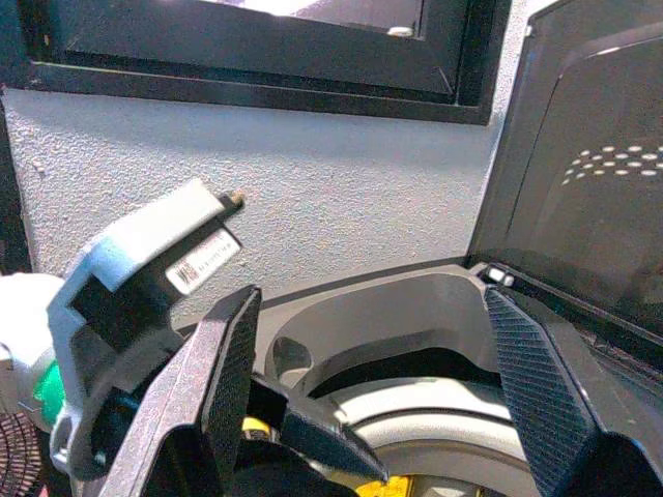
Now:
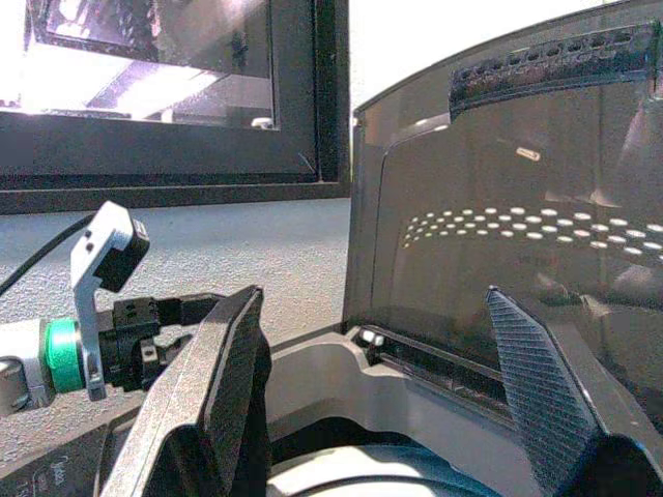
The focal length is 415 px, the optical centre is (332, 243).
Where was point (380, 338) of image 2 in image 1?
[510, 278]
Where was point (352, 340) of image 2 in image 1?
[477, 275]
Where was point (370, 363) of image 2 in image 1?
hidden
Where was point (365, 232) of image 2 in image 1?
[513, 163]
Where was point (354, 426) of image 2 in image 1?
[464, 360]
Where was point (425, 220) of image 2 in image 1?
[599, 154]
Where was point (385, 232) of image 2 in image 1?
[541, 165]
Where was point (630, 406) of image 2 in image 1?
on the gripper
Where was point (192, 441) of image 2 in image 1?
on the gripper
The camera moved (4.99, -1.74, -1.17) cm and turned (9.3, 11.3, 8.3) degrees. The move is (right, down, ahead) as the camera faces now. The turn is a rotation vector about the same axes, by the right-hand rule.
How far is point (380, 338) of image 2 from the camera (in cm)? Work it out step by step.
Match in image 1: (510, 278)
Lens distortion: small
With the camera's turn undone = (510, 278) rotated by (-9.3, -11.3, -8.3) degrees = (430, 323)
Shift in x = 430 - 380 = 50 px
Pixels from centre = 430 - 332 = 98 px
Depth = (focal length * move right - pixels from centre * move ahead) / shift = (415 * 4.99 - 98 * (-1.17)) / 50 = (2070.85 - (-114.66)) / 50 = 2185.51 / 50 = 43.7 cm
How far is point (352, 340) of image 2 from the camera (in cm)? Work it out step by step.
Match in image 1: (477, 275)
Lens distortion: small
With the camera's turn undone = (477, 275) rotated by (-9.3, -11.3, -8.3) degrees = (400, 326)
Shift in x = 400 - 352 = 48 px
Pixels from centre = 400 - 332 = 68 px
Depth = (focal length * move right - pixels from centre * move ahead) / shift = (415 * 4.99 - 68 * (-1.17)) / 48 = (2070.85 - (-79.56)) / 48 = 2150.41 / 48 = 44.8 cm
